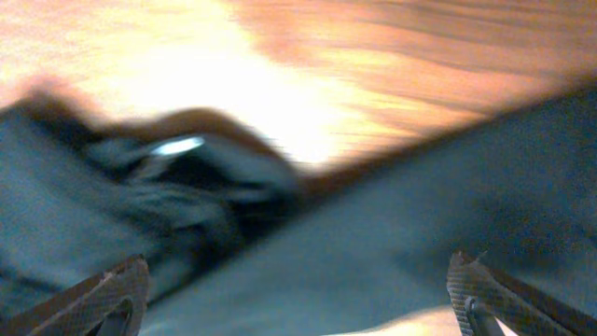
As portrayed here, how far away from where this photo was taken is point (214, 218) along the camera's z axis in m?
0.221

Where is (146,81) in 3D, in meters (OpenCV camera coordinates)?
(-0.092, -0.053, 0.186)

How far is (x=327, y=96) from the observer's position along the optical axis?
19.5 centimetres

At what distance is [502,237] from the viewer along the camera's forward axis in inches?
9.23

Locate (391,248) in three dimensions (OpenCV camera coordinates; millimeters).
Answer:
(76, 65, 241)

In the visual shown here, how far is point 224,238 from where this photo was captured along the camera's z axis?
0.744ft

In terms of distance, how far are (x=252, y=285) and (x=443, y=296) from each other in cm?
16.1

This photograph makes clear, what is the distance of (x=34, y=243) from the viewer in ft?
0.721

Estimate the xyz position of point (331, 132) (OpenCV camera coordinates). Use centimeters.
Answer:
(2.4, -2.3, 20.3)

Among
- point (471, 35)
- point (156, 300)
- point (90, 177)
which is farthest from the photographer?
point (156, 300)

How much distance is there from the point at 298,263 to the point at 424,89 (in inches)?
6.16

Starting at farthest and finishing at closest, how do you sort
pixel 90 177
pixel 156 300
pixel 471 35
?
pixel 156 300 > pixel 90 177 > pixel 471 35

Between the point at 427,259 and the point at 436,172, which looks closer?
the point at 436,172

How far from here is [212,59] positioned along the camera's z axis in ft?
0.602

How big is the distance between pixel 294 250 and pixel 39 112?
0.637 feet

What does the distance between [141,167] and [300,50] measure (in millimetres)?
131

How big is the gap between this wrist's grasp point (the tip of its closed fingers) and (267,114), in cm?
12.5

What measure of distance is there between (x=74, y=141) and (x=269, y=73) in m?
0.136

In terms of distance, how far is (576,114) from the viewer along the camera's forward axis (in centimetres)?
20.1

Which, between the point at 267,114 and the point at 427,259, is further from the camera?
the point at 427,259

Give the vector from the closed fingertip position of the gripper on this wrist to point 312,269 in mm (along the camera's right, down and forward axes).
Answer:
(13, 47, 146)

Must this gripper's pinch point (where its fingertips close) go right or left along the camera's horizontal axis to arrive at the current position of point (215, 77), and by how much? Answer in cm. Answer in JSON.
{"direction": "left", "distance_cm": 5.0}

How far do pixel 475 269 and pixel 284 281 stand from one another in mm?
182

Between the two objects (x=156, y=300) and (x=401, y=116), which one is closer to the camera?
(x=401, y=116)

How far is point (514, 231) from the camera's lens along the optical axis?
0.762ft

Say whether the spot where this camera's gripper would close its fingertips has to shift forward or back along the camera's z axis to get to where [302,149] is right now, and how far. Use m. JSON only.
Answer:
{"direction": "forward", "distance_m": 0.112}

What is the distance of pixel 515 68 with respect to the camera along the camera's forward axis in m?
0.193
